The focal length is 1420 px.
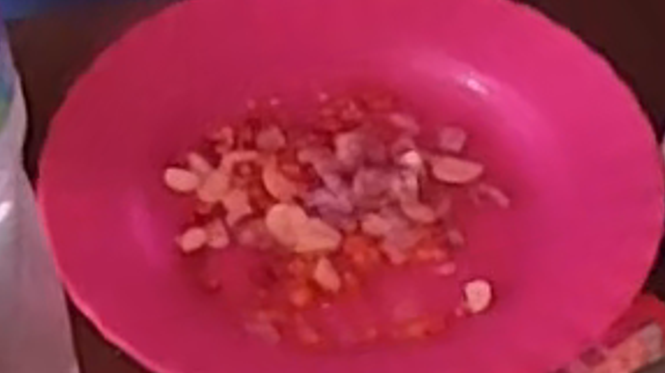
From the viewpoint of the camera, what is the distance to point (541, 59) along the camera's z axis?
56.9 centimetres

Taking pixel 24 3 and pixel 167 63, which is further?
pixel 24 3

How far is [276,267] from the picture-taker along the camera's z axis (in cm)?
51.4

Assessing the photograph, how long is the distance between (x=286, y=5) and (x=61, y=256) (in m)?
0.16

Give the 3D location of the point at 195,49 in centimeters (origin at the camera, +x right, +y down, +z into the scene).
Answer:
(-5.5, -5.5, 57.9)

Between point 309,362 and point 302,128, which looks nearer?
point 309,362

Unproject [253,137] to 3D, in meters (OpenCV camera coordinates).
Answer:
(-0.031, -0.019, 0.560)

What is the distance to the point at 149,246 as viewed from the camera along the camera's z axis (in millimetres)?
514

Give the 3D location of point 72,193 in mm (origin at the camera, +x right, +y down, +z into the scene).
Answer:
(-94, 3, 520)

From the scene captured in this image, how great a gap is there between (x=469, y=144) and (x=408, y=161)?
26mm

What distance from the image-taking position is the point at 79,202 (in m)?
0.52

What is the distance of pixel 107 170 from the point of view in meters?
0.53

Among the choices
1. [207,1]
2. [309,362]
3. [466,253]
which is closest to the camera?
[309,362]

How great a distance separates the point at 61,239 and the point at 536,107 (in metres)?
0.19

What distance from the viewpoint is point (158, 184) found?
0.54 m

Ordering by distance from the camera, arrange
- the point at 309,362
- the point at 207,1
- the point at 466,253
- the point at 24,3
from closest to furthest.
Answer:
the point at 309,362 → the point at 466,253 → the point at 207,1 → the point at 24,3

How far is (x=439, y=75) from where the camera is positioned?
1.892ft

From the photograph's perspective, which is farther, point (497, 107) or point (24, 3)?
point (24, 3)

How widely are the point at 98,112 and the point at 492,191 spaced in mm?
153

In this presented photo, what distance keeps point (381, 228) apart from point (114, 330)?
11.3 centimetres

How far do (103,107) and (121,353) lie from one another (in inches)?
4.89

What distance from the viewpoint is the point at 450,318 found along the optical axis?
49.9cm

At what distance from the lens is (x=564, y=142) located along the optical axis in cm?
54.5
